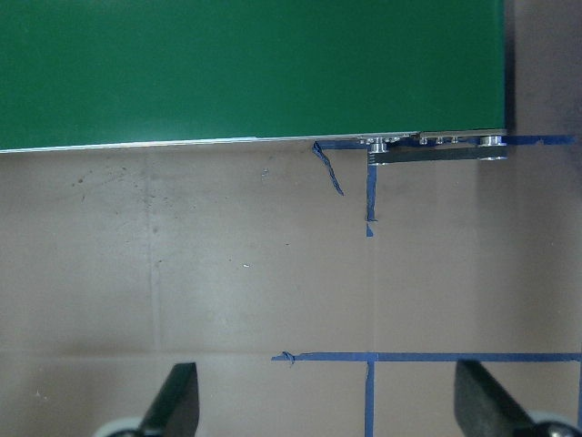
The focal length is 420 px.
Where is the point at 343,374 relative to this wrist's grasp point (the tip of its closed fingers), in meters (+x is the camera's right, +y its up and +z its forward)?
(0.046, -0.121, 0.323)

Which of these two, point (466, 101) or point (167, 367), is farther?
point (167, 367)

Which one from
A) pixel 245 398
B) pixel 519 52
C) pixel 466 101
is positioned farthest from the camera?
pixel 245 398

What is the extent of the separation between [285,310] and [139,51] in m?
0.31

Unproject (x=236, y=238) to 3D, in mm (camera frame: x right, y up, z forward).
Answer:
(-63, -22, 478)

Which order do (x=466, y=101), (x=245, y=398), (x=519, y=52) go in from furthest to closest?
(x=245, y=398), (x=519, y=52), (x=466, y=101)

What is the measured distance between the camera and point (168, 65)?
1.306 ft

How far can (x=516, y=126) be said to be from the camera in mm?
451

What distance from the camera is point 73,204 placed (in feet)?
1.59

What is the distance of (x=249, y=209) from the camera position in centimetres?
47.5

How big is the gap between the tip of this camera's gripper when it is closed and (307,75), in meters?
0.30

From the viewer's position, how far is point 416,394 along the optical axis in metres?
0.48

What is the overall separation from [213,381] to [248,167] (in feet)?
0.83

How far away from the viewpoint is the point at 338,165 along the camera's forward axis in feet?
1.53

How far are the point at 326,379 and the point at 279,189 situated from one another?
0.22 m

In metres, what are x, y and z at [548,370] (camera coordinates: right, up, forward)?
(0.286, -0.169, 0.470)

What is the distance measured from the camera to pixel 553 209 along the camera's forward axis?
1.497 feet

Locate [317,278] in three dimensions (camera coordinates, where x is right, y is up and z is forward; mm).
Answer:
(28, -67, 477)

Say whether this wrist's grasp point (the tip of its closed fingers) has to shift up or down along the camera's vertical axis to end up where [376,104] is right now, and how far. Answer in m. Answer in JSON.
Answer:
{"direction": "up", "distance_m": 0.163}

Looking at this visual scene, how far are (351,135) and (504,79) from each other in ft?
0.48

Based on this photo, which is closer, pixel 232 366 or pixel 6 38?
pixel 6 38

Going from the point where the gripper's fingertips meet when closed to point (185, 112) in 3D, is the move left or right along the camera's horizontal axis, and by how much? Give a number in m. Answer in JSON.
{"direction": "left", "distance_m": 0.113}

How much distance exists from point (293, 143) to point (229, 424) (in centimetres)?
33.4

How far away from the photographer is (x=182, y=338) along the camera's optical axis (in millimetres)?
491

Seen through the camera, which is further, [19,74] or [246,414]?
[246,414]

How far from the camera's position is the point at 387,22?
0.38 metres

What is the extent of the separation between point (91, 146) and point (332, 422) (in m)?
0.40
